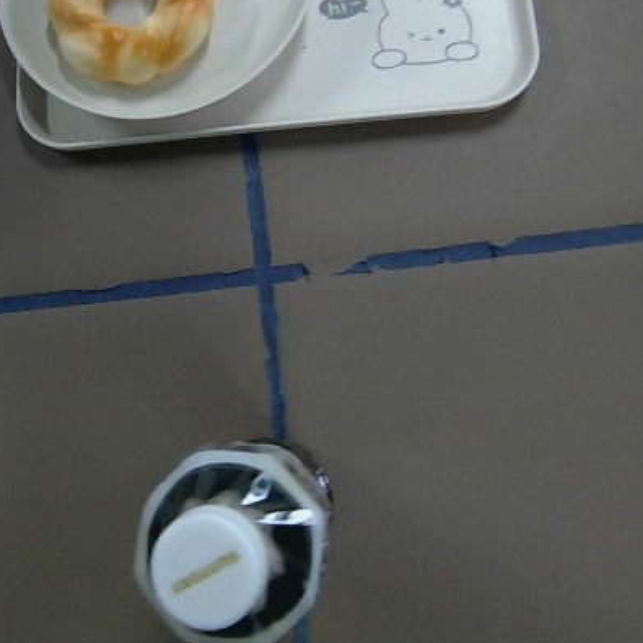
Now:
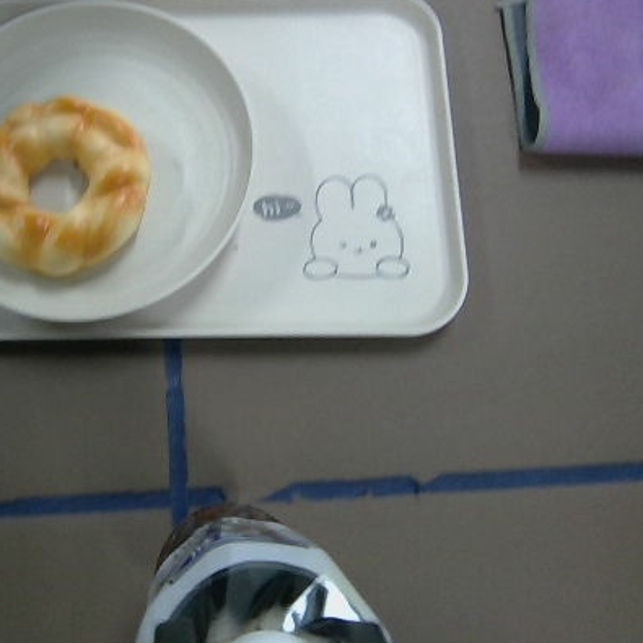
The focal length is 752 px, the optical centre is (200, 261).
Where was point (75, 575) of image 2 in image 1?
[173, 348]
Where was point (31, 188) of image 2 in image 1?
[106, 7]
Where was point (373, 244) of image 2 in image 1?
[441, 31]
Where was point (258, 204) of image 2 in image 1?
[323, 4]
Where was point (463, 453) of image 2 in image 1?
[538, 217]
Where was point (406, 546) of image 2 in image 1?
[483, 305]
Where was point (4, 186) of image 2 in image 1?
[80, 5]
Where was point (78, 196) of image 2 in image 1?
[150, 10]
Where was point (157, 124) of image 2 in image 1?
out of view
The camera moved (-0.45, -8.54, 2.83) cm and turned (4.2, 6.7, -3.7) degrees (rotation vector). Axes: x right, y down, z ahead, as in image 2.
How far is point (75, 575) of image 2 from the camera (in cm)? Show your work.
In image 1: (173, 348)
Lens distortion: small
Corrected for the turn = (173, 348) rotated by (-4.2, -6.7, 3.7) degrees = (76, 401)
Disparity in y = 401 - 575 = -174 px
Pixels from centre = 401 - 261 = 140 px
Depth = (focal length * move down - pixels from centre * move ahead) / disparity = (752 * (-8.54) - 140 * 2.83) / (-174) = (-6422.08 - 396.2) / (-174) = -6818.28 / (-174) = 39.2 cm
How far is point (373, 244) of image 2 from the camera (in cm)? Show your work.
In image 1: (441, 31)
Lens distortion: small
Corrected for the turn = (441, 31) rotated by (-4.2, -6.7, 3.7) degrees = (355, 108)
Disparity in y = 108 - 244 = -136 px
Pixels from centre = 108 - 261 = -153 px
Depth = (focal length * move down - pixels from centre * move ahead) / disparity = (752 * (-8.54) - (-153) * 2.83) / (-136) = (-6422.08 - (-432.99)) / (-136) = -5989.09 / (-136) = 44.0 cm
